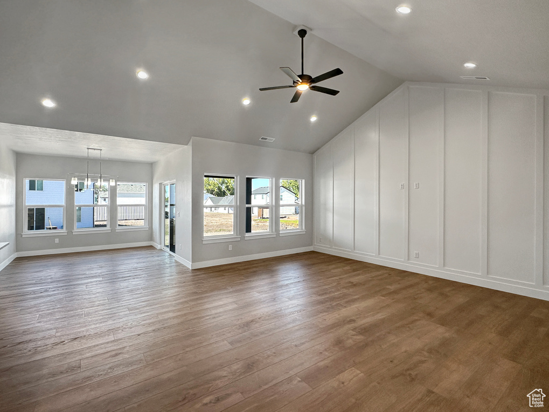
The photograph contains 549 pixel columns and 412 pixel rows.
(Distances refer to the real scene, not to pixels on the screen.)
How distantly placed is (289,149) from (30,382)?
632 centimetres

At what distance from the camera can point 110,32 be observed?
10.7ft

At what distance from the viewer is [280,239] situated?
723 centimetres

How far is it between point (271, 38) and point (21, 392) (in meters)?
4.59

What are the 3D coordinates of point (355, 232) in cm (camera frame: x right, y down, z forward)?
(198, 66, 668)

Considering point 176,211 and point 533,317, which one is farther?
point 176,211

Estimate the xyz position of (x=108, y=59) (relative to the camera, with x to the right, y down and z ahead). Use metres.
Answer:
(-2.18, -1.92, 3.58)

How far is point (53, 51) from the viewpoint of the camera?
3.33 m

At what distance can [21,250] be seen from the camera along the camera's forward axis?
275 inches

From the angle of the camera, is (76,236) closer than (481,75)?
No

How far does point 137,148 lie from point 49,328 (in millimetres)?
4301

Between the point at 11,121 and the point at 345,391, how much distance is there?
5894 mm

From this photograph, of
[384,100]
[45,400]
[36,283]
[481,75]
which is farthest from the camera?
[384,100]

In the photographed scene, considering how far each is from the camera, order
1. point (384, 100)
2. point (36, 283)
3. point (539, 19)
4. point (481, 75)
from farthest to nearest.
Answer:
point (384, 100) → point (36, 283) → point (481, 75) → point (539, 19)

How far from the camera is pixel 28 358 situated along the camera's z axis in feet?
8.28

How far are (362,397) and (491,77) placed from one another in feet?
15.4

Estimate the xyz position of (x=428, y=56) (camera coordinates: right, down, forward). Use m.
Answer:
(2.18, -2.11, 3.87)

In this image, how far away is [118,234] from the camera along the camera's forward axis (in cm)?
831

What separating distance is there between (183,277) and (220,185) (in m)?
2.27

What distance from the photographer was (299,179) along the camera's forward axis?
7.62 metres

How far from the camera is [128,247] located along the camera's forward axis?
8.36 m

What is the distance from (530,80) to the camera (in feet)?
12.5

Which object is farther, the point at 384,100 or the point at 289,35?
the point at 384,100
